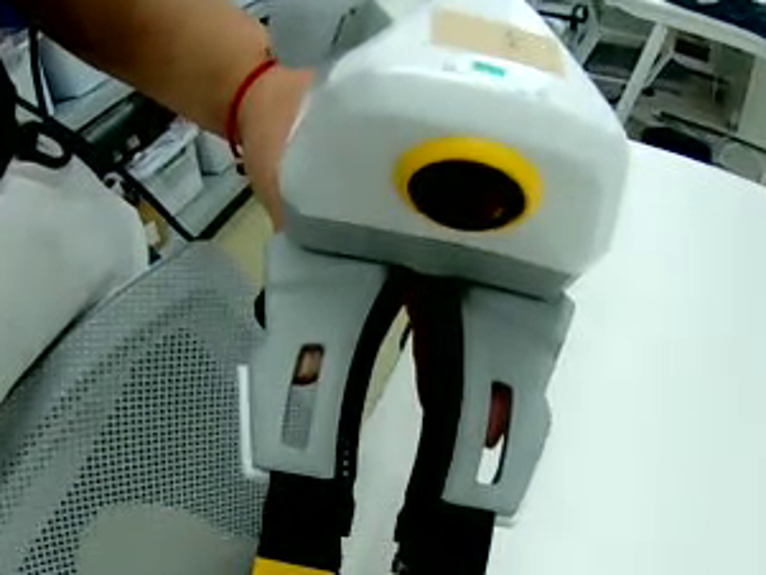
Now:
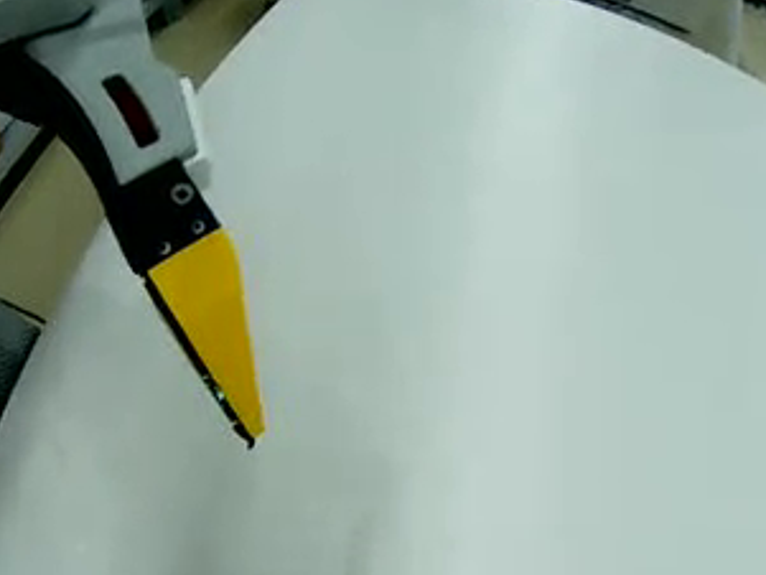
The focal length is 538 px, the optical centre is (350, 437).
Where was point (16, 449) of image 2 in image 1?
hidden
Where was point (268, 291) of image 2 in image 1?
hidden
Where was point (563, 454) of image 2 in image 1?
[745, 541]
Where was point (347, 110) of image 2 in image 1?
hidden
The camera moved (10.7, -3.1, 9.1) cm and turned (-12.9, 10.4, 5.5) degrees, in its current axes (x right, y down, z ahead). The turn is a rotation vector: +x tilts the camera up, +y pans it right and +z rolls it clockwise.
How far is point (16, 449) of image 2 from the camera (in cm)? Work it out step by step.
In image 1: hidden, so can't triangulate
Depth ≈ 23.3 cm
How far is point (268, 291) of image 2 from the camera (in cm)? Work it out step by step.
In image 1: hidden, so can't triangulate
Depth ≈ 26.0 cm
